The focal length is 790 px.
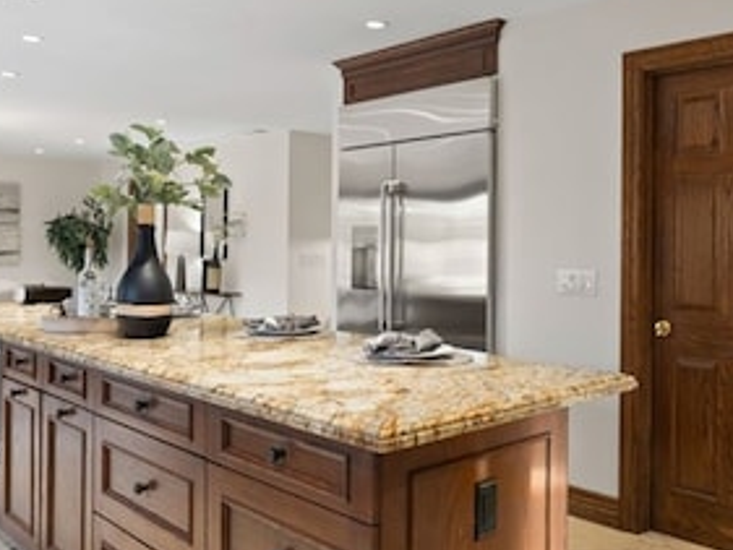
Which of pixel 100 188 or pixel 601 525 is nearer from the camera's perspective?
pixel 100 188

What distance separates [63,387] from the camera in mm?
2681

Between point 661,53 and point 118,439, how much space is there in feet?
8.39

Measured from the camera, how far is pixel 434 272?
4.24m

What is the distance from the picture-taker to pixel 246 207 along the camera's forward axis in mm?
8872

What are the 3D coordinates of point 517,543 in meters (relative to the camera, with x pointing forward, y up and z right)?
(1.87, -0.62, 0.36)

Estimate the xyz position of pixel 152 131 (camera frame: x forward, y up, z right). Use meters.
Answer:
(2.99, 0.54, -0.79)

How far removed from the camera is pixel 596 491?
3543mm

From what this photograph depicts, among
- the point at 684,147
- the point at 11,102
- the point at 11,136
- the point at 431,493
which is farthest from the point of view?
the point at 11,136

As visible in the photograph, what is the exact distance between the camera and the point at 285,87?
581 cm

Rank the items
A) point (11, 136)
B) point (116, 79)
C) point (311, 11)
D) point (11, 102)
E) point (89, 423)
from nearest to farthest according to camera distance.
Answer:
point (89, 423), point (311, 11), point (116, 79), point (11, 102), point (11, 136)

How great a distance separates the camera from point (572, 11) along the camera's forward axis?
3553mm

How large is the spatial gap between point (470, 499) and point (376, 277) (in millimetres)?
2909

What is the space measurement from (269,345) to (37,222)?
31.7 feet

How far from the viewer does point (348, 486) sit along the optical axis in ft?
5.30

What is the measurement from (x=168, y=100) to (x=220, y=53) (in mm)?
1811

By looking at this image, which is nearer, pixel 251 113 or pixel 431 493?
pixel 431 493

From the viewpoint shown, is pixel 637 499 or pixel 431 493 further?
pixel 637 499

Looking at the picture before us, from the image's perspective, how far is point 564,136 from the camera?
11.8 feet

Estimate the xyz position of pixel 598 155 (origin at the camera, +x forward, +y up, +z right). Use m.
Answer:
(3.46, 0.54, 1.05)

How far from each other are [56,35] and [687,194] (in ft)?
11.2

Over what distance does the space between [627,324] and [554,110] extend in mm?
1055

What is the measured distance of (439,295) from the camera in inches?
166
